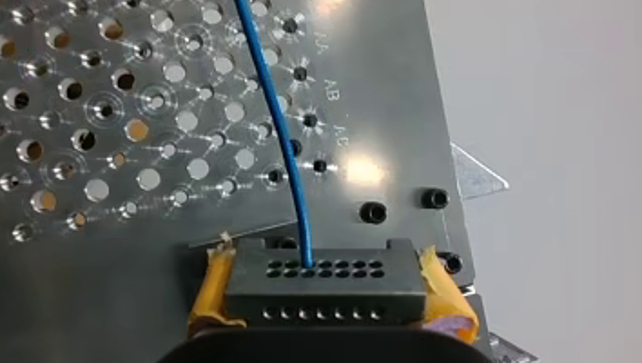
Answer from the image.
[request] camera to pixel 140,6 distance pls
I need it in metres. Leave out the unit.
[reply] 0.218
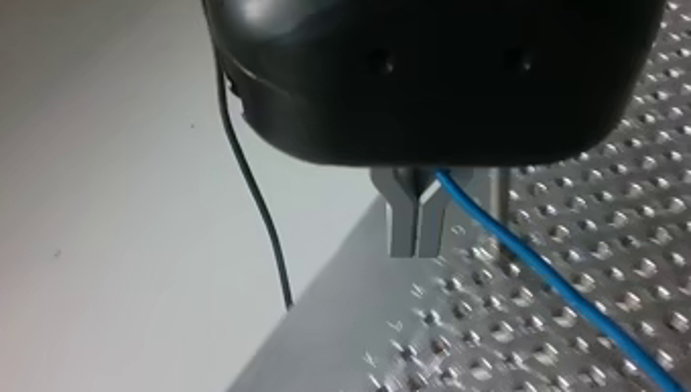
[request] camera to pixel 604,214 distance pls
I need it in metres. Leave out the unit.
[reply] 0.297
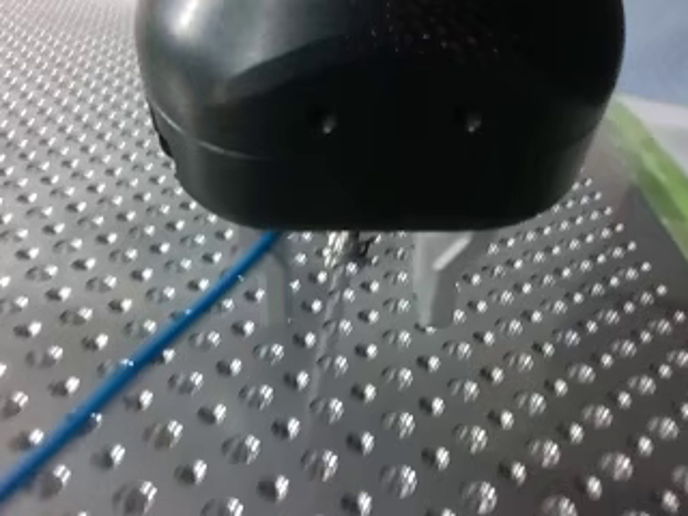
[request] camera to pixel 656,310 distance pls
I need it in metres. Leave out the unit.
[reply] 0.264
